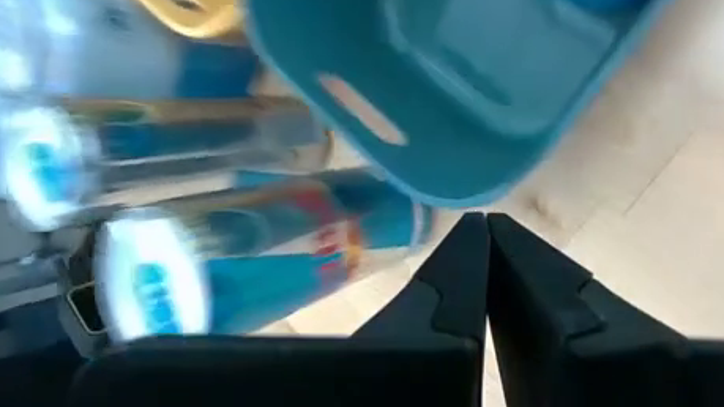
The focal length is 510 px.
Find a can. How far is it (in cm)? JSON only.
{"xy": [216, 261], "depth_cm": 15.3}
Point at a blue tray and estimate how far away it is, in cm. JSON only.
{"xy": [451, 65], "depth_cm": 24.2}
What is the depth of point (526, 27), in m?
0.224
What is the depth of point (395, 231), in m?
0.227
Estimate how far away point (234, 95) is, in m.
0.300
